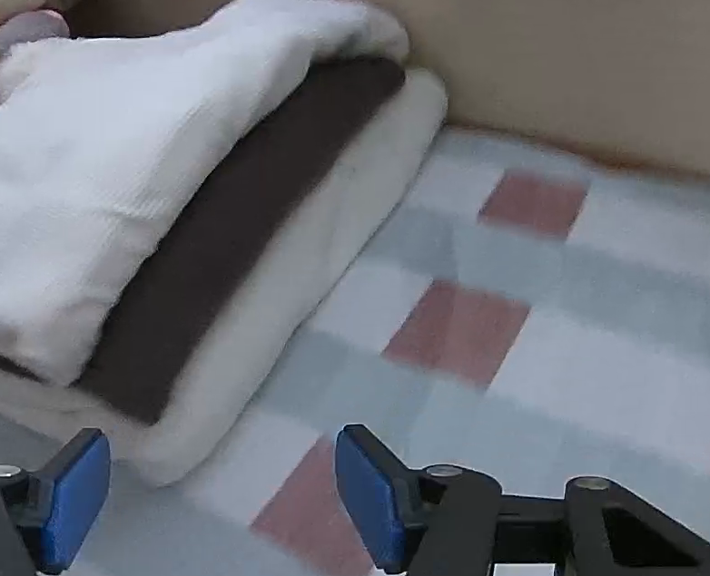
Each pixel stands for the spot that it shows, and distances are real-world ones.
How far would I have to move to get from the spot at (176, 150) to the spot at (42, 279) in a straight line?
96 millimeters.
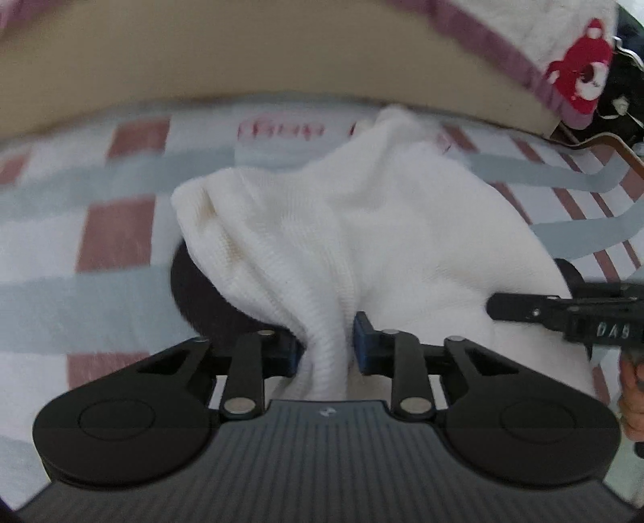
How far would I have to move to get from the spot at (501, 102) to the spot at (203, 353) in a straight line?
594 millimeters.
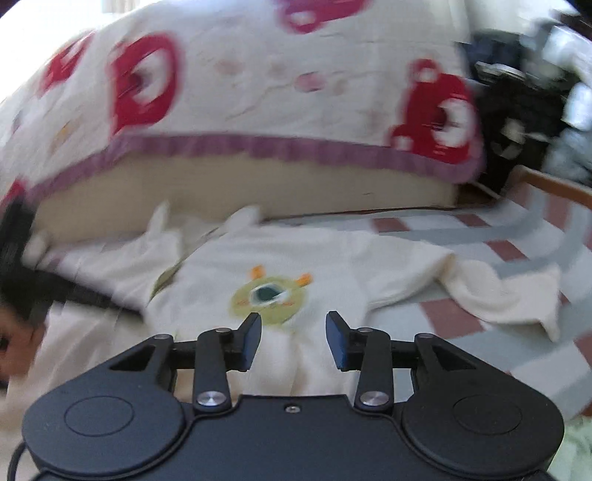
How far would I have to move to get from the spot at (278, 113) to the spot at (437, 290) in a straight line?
382 millimeters.
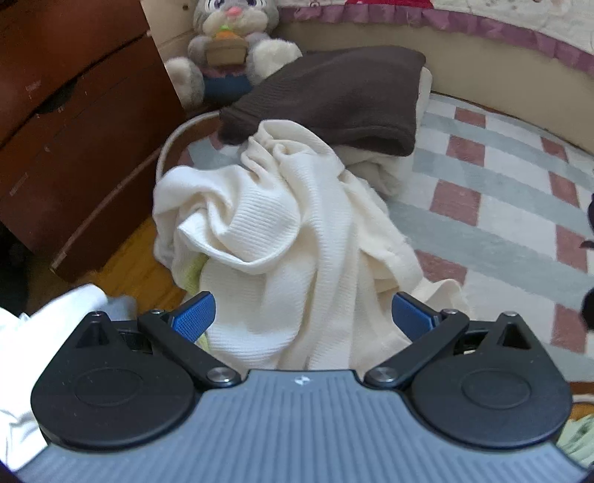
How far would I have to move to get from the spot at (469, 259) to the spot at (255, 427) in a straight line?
364 millimeters.
